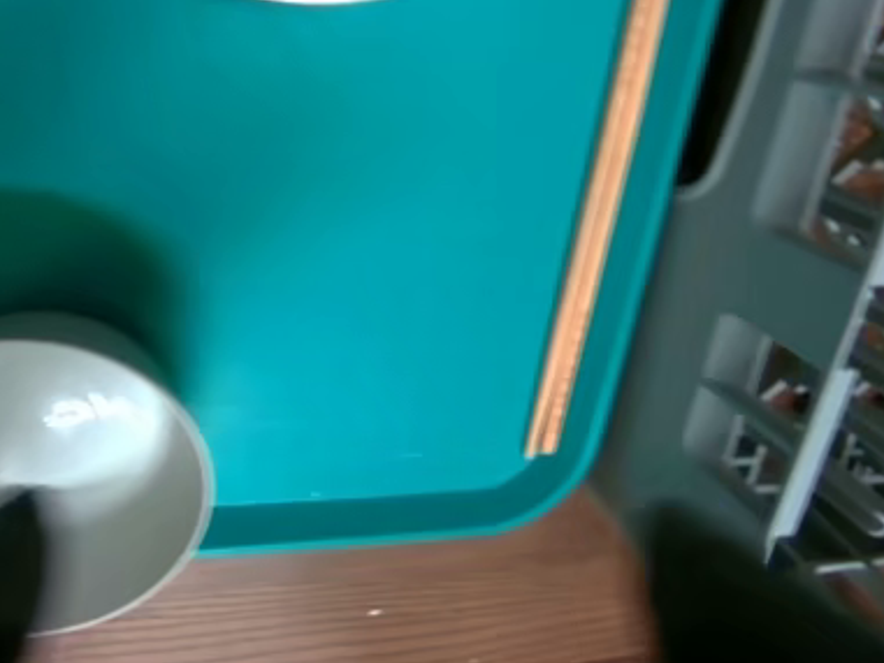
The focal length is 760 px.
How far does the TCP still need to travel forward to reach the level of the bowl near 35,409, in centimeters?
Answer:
15.3 cm
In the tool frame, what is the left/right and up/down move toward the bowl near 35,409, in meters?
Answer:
Left by 0.115 m; down by 0.099 m
